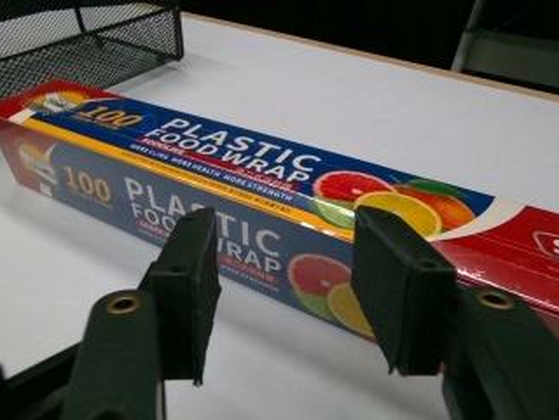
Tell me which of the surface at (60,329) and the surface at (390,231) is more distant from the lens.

the surface at (60,329)

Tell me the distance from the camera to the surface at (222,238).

0.175 meters

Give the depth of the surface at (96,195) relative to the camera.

0.205 meters

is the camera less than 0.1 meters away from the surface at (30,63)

no

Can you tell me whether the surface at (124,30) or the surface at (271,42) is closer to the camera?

the surface at (124,30)

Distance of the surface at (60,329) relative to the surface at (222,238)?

0.086 meters

